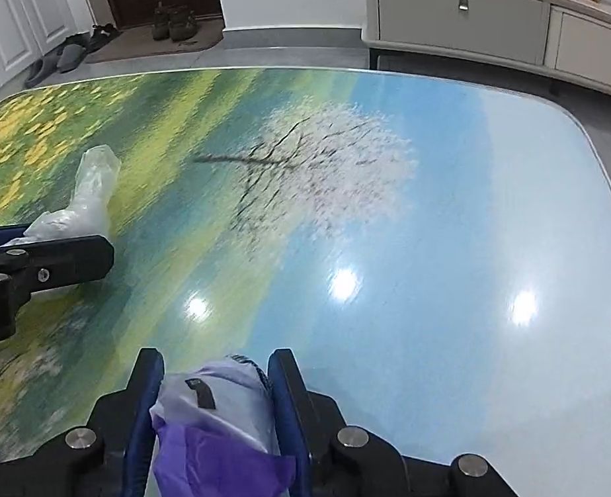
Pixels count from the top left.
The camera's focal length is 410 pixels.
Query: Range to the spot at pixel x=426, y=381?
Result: 133 millimetres
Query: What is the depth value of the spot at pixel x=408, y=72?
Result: 1311 millimetres
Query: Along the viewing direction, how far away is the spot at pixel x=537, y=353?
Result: 136 millimetres
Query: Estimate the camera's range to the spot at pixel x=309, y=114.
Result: 253 millimetres
